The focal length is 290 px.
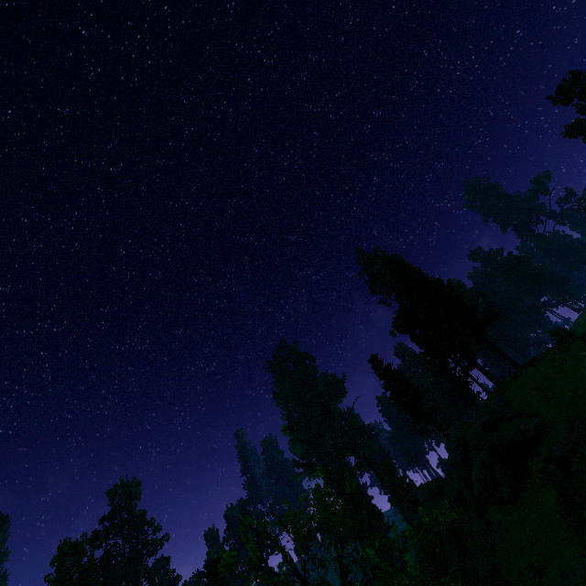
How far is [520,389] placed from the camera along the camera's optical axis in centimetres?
2033

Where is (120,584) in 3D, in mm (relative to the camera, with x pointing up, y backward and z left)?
(-65255, -65562, 38620)

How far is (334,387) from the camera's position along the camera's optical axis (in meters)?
71.1

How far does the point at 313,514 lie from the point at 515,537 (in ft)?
65.2

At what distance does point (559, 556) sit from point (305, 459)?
71.0m

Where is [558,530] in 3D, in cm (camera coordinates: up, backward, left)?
(-1230, -1516, -1377)

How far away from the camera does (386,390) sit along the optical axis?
4191 cm

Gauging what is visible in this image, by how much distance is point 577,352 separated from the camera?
1800 cm

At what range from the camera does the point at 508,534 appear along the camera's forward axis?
19.5 m

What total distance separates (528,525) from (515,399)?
23.5 ft

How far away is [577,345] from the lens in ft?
60.8

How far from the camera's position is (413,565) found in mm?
67312

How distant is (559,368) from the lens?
18250 millimetres

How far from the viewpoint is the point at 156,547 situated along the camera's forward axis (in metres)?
72.8

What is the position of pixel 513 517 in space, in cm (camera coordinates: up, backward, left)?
(-1449, -1889, -1420)
